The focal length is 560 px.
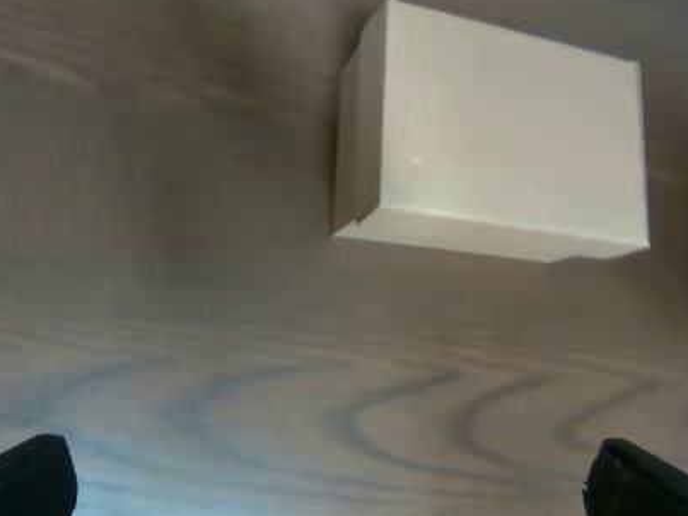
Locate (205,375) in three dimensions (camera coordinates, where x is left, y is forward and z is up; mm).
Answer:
(93, 369, -79)

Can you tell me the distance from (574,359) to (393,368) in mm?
163

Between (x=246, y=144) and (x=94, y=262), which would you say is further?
(x=246, y=144)

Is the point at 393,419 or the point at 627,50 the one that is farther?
the point at 627,50

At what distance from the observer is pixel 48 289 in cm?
34.8

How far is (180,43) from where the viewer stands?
40.6 cm

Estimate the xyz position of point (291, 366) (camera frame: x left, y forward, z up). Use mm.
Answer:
(38, 388, -76)

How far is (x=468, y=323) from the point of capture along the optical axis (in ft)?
1.44

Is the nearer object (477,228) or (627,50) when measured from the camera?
(477,228)

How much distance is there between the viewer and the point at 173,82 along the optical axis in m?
0.40

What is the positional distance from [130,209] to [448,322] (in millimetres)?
248

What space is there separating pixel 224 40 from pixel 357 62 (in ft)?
0.35

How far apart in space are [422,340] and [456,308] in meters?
0.04

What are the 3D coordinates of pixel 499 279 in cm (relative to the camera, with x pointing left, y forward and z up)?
(-12.6, 45.5, -1.8)

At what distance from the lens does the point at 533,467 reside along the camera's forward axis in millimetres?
434

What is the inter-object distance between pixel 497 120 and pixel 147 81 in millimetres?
243

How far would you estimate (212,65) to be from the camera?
41.0 centimetres

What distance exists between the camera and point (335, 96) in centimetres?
43.8

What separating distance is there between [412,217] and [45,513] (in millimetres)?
279

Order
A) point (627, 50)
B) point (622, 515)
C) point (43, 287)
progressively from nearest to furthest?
point (622, 515)
point (43, 287)
point (627, 50)

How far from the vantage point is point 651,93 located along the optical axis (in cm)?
54.6

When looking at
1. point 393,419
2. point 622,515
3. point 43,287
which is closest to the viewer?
point 622,515

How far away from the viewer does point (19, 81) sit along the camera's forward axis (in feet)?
1.20
